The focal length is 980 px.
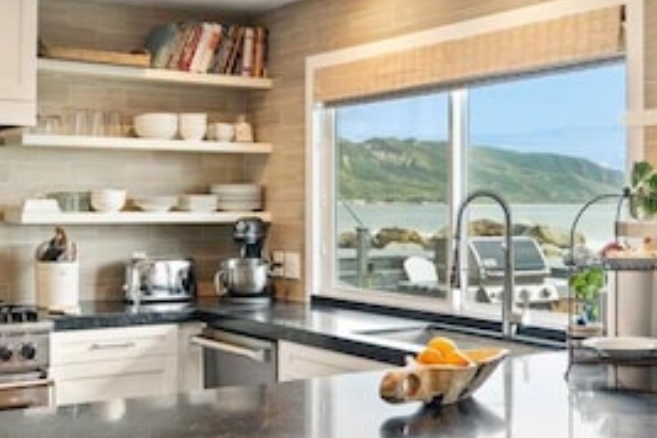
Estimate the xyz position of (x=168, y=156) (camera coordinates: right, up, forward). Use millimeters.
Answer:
(-822, 320, 4946)

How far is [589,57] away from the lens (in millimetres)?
3284

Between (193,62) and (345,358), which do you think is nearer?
(345,358)

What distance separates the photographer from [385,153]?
441 centimetres

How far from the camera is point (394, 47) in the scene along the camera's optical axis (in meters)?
4.13

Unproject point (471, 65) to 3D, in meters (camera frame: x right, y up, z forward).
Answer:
(0.53, 0.58, 3.74)

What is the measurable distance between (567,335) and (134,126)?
96.7 inches

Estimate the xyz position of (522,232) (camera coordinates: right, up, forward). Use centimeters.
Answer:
(72, -5, 372)

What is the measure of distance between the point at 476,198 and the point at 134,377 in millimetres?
1701

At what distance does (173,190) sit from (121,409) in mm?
2966

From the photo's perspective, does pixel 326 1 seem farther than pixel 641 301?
Yes

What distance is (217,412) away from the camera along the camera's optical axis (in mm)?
2071

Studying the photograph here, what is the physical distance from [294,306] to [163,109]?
1221mm

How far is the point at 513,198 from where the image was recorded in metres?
3.76

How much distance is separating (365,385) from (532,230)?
1.48 meters

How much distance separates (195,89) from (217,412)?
3.15 m

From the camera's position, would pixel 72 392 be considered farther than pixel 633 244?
Yes

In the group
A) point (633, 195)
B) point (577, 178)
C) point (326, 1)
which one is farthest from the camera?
point (326, 1)

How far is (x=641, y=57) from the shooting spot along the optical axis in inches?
123

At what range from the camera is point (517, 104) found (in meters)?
3.74

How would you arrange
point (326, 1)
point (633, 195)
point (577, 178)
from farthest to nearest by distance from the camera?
point (326, 1), point (577, 178), point (633, 195)

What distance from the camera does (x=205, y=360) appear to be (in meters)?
4.35

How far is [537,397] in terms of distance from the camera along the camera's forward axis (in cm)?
237
